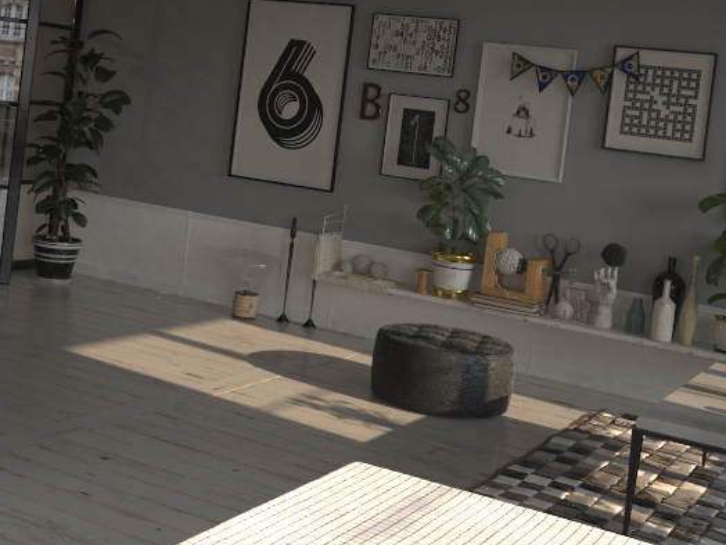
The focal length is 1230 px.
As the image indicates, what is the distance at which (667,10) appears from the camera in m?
7.03

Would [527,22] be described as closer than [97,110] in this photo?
Yes

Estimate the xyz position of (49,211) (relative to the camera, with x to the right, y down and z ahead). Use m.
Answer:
(-2.20, -0.42, 8.48)

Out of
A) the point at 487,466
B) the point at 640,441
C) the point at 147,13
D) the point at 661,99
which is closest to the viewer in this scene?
the point at 640,441

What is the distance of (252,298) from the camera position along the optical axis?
8.04 m

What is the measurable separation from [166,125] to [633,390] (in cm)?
364

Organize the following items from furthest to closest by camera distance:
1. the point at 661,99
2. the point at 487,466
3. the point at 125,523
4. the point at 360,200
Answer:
the point at 360,200 > the point at 661,99 > the point at 487,466 > the point at 125,523

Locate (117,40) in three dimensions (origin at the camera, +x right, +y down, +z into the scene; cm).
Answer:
(-180, -168, 875)

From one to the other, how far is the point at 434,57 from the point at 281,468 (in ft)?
11.3

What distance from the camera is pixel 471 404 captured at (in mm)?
6207

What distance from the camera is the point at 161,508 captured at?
4414mm

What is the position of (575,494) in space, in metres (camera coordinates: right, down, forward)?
(0.86, 0.89, 5.21)

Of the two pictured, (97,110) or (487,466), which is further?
(97,110)

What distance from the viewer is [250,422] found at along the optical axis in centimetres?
567

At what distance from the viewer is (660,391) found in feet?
23.7

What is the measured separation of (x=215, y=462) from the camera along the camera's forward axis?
5.01 metres

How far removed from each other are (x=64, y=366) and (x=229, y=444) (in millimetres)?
1340

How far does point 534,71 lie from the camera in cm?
738

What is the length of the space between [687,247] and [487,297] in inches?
45.9

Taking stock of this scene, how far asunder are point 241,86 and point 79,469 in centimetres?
412

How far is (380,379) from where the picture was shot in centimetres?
636

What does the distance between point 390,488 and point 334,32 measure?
19.3 feet

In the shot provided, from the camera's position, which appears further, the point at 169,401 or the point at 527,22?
the point at 527,22
